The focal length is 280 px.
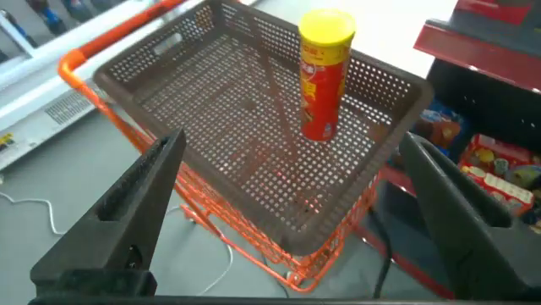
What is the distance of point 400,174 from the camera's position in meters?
0.788

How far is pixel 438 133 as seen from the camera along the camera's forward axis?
29.03 inches

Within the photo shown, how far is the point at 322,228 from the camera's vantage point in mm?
332

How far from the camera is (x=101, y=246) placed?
0.223 feet

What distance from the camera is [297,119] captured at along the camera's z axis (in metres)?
0.522

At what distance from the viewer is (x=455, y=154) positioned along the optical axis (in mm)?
729

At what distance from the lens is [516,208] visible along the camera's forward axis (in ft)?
2.010

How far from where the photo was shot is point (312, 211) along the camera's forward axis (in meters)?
0.428
